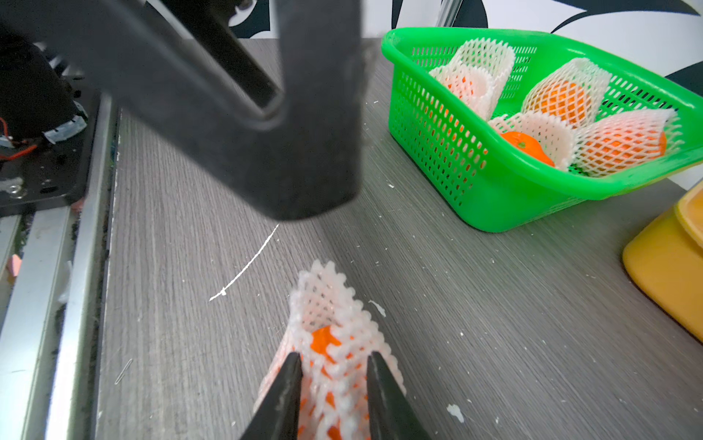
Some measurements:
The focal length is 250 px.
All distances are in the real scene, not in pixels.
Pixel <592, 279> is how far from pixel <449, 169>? 16.6cm
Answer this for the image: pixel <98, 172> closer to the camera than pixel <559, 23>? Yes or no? yes
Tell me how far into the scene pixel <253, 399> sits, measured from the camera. 14.6cm
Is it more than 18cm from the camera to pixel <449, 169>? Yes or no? yes
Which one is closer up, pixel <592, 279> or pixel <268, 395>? pixel <268, 395>
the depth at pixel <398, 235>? 23.2cm
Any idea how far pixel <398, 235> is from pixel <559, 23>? 58.3cm
